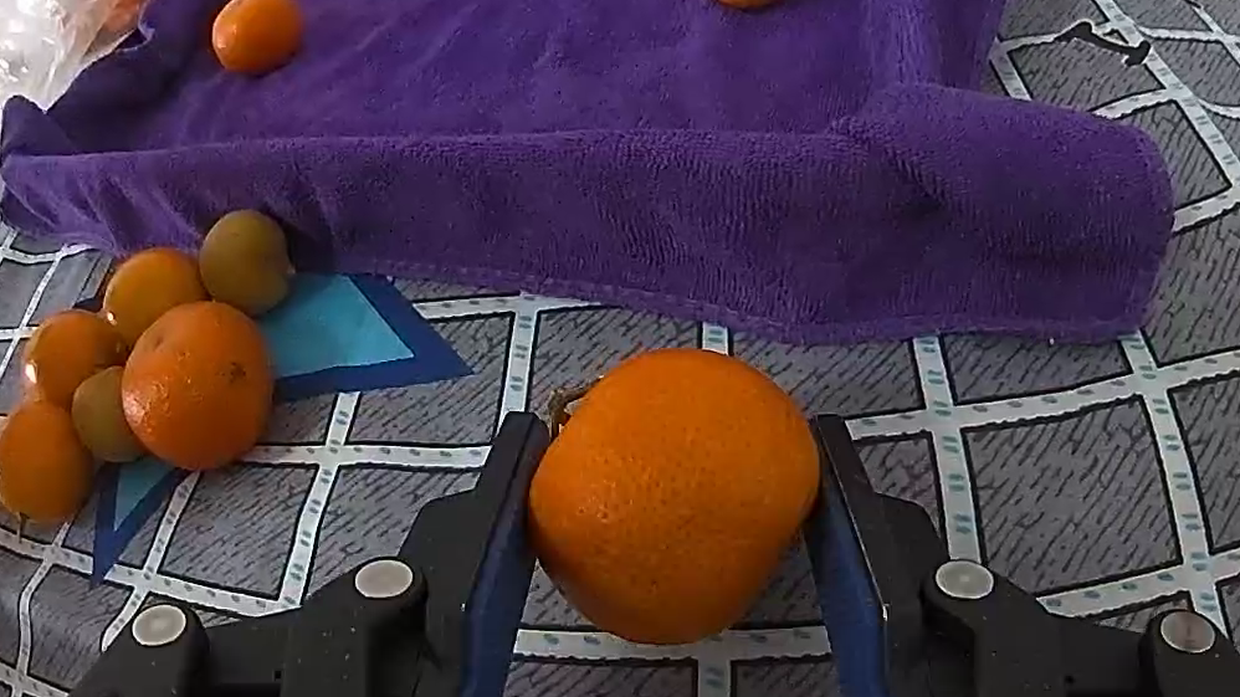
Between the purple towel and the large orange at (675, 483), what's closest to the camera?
the large orange
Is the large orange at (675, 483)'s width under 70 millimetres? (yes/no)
yes
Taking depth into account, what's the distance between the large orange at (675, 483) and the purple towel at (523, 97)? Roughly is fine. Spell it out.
one hundred fifty-five millimetres
